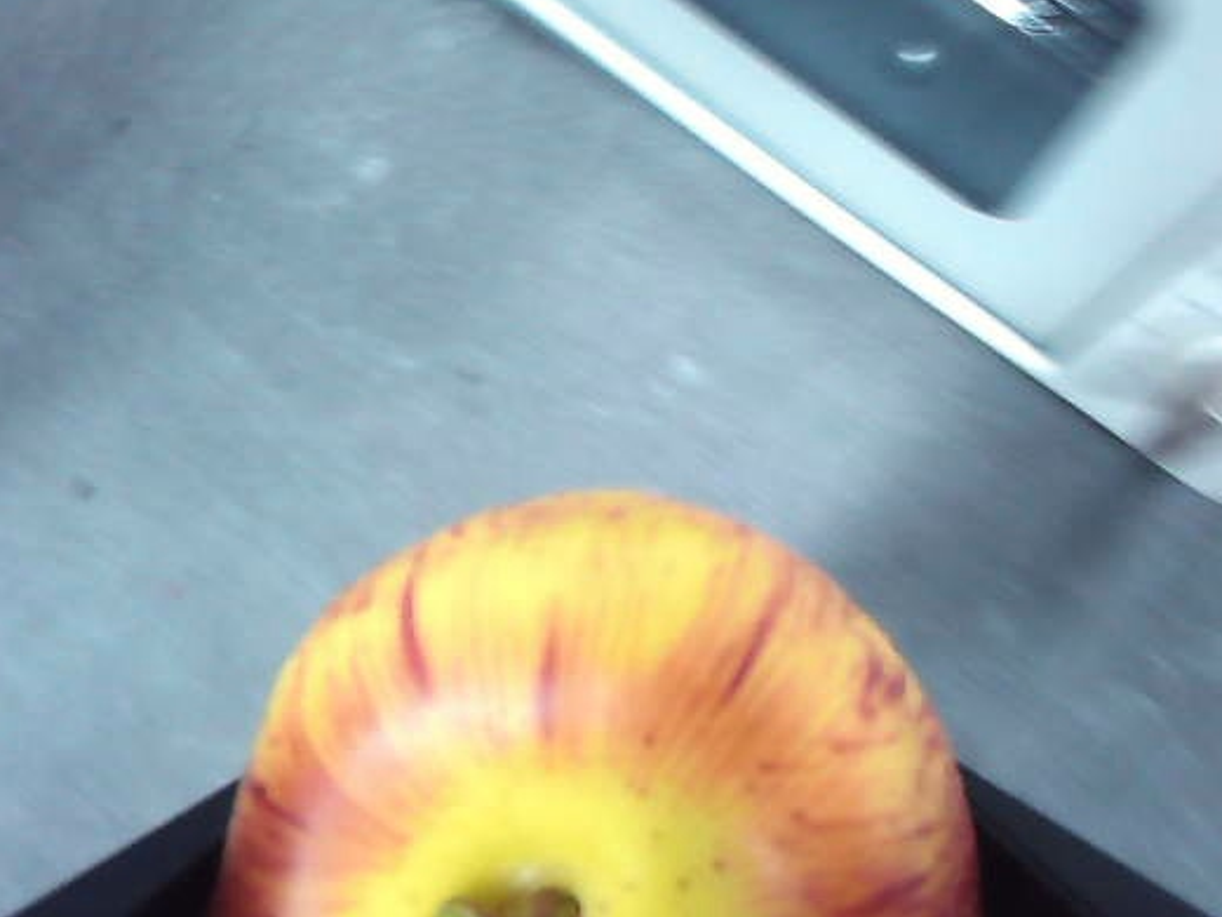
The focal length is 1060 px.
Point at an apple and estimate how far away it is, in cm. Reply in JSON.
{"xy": [595, 814], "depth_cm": 7.7}
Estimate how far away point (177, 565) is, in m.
0.32
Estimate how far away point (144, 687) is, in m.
0.31
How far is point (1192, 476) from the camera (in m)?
0.29
